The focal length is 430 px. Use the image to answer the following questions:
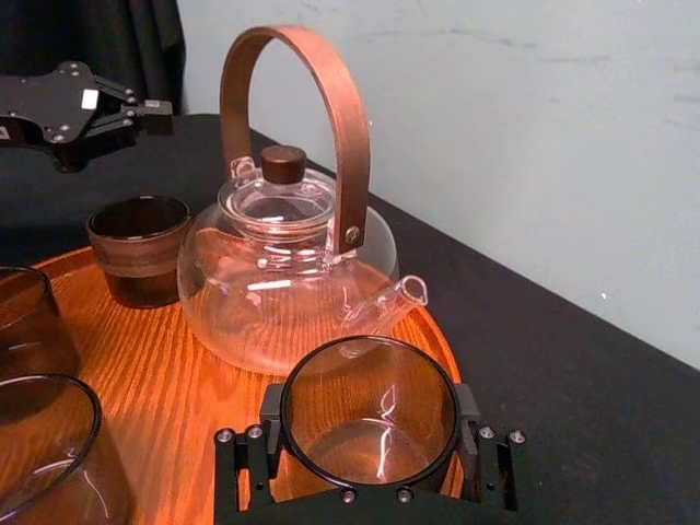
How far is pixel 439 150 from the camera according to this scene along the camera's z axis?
17.03 inches

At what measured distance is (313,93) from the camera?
57.3cm

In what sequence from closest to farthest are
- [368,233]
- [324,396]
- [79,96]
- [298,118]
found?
[324,396], [368,233], [79,96], [298,118]

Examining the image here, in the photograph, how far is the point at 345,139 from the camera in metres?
0.199

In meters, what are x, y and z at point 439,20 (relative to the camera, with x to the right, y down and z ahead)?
(0.078, -0.226, 0.387)

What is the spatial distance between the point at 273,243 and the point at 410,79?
285mm

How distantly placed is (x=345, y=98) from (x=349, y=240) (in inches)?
2.76

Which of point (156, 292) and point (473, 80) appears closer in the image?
point (156, 292)

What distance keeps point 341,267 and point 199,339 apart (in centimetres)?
10.4

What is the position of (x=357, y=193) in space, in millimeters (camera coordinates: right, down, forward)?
(2, -38, 216)

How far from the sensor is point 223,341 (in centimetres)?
25.2

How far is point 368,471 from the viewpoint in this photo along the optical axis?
0.607ft

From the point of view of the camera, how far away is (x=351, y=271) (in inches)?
9.48

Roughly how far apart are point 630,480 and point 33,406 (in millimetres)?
293

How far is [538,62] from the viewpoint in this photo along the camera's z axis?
329 millimetres

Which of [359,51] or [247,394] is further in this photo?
[359,51]

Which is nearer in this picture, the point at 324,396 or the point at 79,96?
the point at 324,396

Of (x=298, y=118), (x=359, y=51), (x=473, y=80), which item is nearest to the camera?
(x=473, y=80)

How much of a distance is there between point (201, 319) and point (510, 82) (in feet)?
0.991

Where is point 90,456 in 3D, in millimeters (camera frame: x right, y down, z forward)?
(-98, 70, 159)

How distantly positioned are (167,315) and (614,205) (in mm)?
337

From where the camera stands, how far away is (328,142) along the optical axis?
22.68 inches

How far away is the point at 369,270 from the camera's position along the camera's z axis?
0.246 meters
